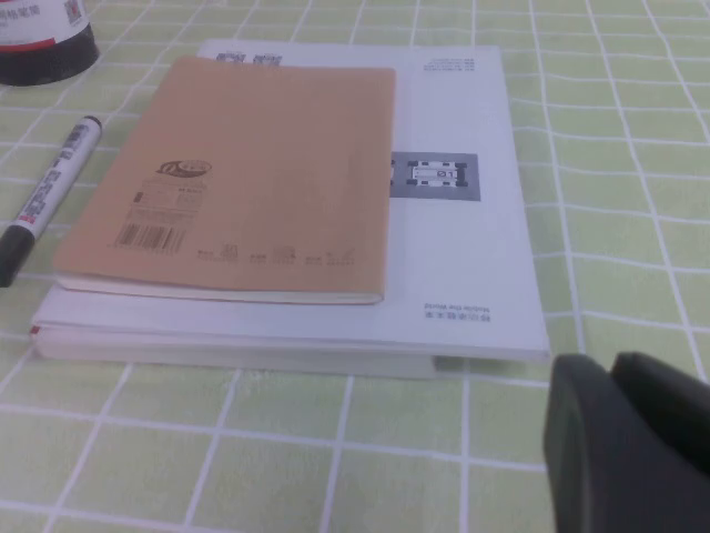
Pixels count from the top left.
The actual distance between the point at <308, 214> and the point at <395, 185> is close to 54 mm.
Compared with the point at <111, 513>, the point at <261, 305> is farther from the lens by 42 mm.
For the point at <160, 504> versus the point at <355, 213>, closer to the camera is the point at <160, 504>.
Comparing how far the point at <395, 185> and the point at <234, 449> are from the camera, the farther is the point at <395, 185>.
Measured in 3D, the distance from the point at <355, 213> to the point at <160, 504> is 154 mm.
